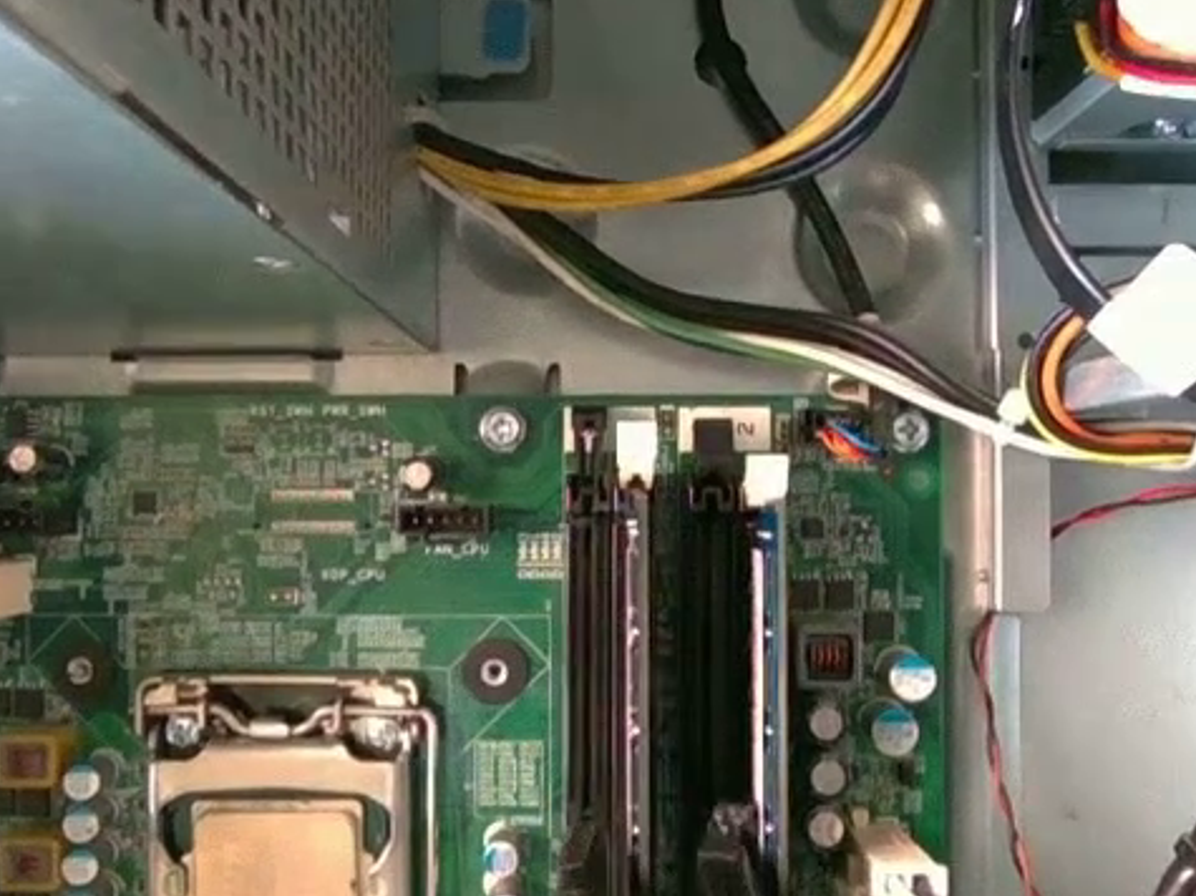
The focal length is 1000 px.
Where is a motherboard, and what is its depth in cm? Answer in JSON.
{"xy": [248, 542], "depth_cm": 18.1}
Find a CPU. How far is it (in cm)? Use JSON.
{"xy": [283, 879], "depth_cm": 17.4}
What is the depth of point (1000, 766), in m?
0.190
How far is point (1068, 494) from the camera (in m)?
0.191
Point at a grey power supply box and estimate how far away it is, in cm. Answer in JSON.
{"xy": [71, 86], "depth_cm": 6.2}
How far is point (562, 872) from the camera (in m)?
0.139
